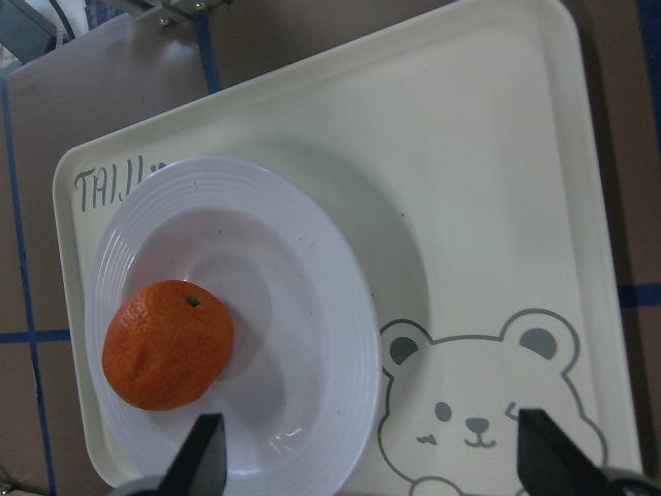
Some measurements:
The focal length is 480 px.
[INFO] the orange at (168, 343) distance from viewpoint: 10.5 inches
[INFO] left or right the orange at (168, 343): Left
